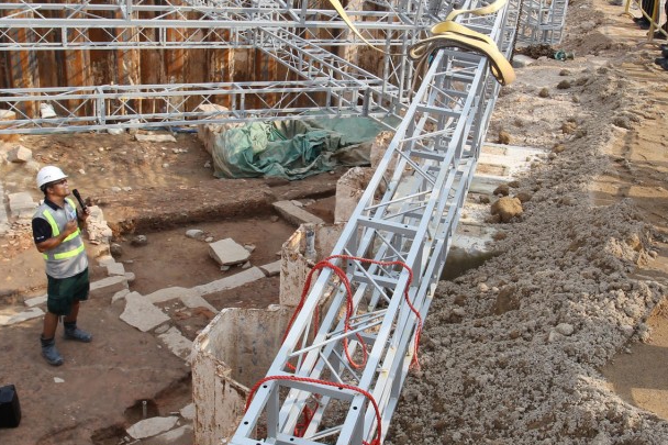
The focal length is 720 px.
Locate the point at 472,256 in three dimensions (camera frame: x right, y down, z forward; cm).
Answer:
(129, 31, 655)

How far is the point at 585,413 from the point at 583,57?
1126 cm

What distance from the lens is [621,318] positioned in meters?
4.48

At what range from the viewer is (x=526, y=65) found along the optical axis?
44.5 feet

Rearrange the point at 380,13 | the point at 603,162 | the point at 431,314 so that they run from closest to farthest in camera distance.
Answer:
the point at 431,314, the point at 603,162, the point at 380,13

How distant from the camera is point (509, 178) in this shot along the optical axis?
7.94m

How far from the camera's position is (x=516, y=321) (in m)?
5.11

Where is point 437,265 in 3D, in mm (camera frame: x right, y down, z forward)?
(715, 292, 4880)

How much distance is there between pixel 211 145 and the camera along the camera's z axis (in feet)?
42.9

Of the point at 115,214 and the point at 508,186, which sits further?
the point at 115,214

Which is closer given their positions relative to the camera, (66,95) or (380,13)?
(380,13)

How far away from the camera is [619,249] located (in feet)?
17.2

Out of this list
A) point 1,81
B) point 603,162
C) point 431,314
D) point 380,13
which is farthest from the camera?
point 1,81

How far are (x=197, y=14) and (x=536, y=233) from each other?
1097 centimetres

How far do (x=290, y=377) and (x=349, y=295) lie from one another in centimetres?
65

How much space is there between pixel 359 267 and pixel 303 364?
70cm

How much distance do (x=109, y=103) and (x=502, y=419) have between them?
38.5 ft

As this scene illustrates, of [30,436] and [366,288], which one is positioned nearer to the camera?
[366,288]

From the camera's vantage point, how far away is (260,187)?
38.0ft

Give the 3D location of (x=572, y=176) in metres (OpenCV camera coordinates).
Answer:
(2.52, -0.48, 7.32)

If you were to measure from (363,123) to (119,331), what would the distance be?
725cm

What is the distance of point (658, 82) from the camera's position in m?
10.2

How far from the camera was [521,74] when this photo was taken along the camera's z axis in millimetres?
12844
